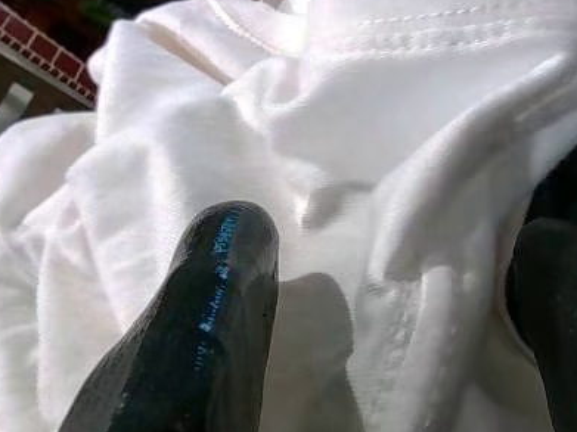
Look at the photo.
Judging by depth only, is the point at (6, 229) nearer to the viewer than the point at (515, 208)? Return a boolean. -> False
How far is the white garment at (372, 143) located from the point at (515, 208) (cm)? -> Approximately 2.8 centimetres.
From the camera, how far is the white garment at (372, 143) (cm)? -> Approximately 10.7 centimetres.
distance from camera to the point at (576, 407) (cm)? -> Approximately 7.4 centimetres.
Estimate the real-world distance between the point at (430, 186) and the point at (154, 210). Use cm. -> Approximately 6.0 centimetres.
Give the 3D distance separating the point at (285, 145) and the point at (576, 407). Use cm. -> Approximately 7.0 centimetres.
